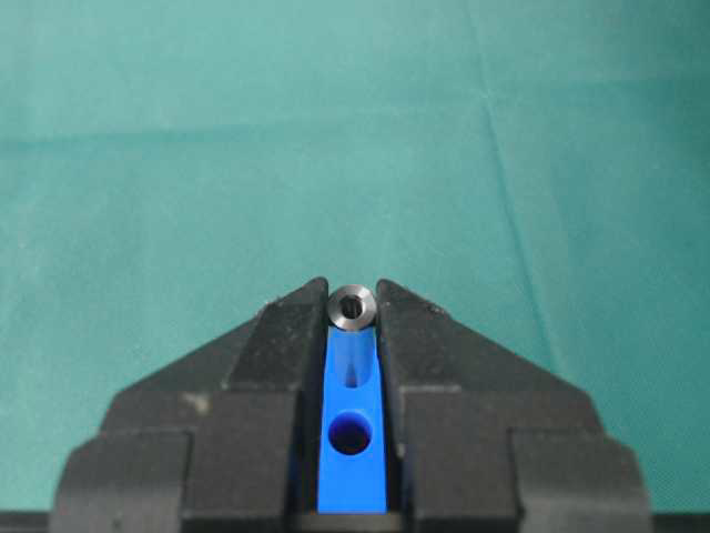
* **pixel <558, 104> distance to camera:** 34.7 cm
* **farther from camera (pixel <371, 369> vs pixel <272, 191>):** pixel <272, 191>
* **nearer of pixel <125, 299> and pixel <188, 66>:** pixel <125, 299>
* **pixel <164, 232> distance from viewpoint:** 31.0 cm
